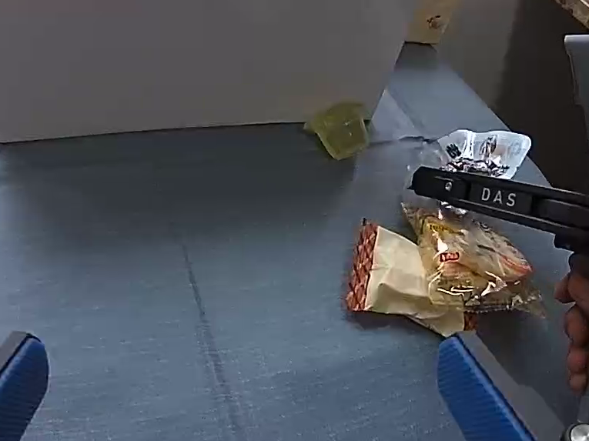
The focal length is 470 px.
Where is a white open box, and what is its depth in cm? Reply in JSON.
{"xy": [178, 36], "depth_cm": 26.6}
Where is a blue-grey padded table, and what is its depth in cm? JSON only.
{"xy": [116, 282], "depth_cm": 23.7}
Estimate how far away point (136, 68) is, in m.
0.276
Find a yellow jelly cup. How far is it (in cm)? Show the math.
Pixel: (341, 128)
Opposite edges: (325, 108), (363, 149)
Apparent size = sqrt((363 - 325)^2 + (149 - 108)^2) = 56 px
Real size: about 4.0 cm
Depth = focal length * real size / apparent size = 470 * 4.0 / 56 = 33.6 cm
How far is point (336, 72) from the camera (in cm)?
32.2
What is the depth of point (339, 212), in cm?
29.8
